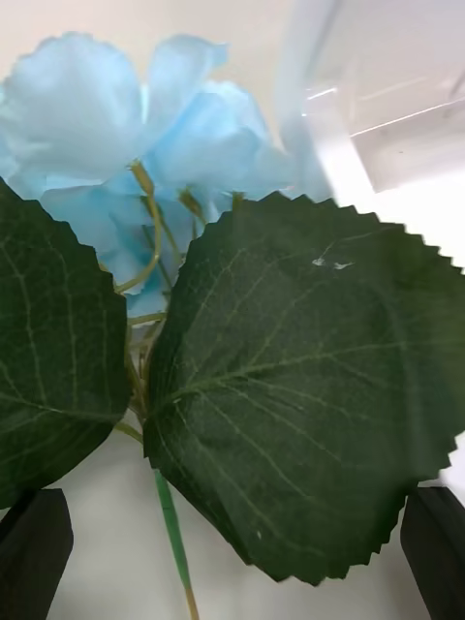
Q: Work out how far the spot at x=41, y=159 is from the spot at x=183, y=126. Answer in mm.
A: 37 mm
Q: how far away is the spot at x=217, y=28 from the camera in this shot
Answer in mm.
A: 172 mm
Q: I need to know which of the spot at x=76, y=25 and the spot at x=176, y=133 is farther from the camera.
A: the spot at x=76, y=25
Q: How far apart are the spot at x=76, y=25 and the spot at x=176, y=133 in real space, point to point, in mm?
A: 129 mm
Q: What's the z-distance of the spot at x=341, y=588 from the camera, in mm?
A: 134 mm
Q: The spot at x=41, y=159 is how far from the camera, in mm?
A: 91 mm
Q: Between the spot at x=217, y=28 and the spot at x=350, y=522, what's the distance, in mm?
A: 199 mm
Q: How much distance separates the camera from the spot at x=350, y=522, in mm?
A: 76 mm
